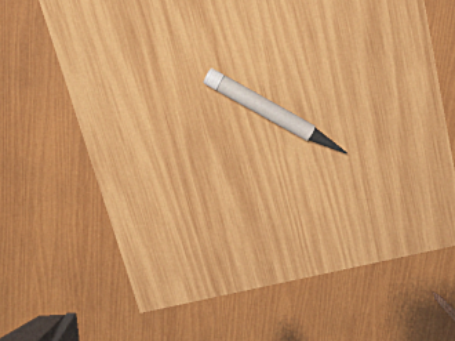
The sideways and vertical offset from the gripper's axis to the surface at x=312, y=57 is 0.035 m right and 0.047 m up.
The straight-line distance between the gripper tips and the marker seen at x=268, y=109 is 0.289 m.
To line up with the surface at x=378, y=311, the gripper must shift right.
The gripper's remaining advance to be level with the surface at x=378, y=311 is 0.297 m.
